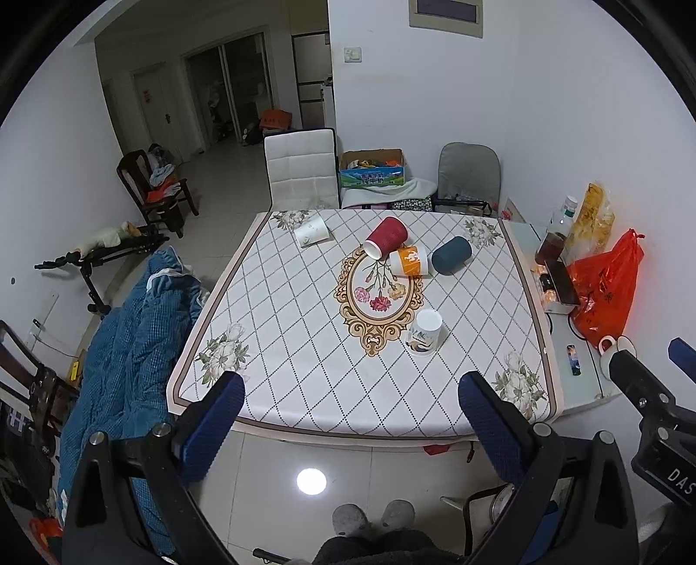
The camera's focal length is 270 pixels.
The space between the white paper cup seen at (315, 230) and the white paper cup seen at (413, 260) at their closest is 21 cm.
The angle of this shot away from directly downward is 42°.
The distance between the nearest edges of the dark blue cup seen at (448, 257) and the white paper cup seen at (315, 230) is 30 cm.
